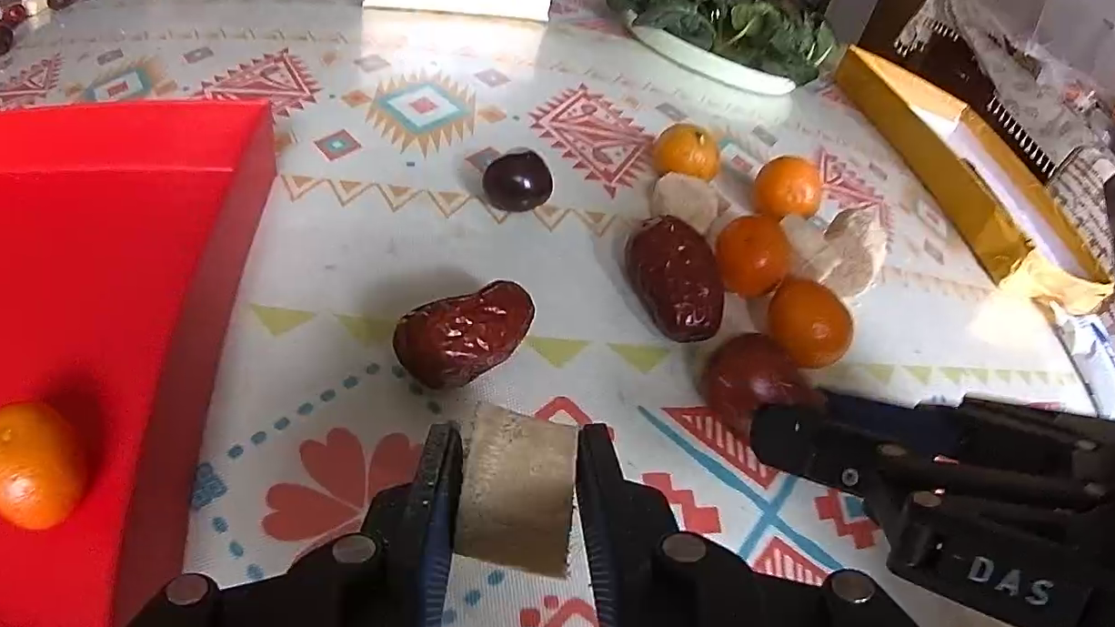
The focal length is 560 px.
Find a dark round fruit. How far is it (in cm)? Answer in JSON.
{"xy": [518, 180], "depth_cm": 21.4}
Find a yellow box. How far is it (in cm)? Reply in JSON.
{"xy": [882, 90], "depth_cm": 41.7}
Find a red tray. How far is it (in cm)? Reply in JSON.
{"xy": [38, 254], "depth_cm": 15.8}
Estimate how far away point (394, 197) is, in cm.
22.1
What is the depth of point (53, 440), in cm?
9.9
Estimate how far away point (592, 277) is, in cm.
21.3
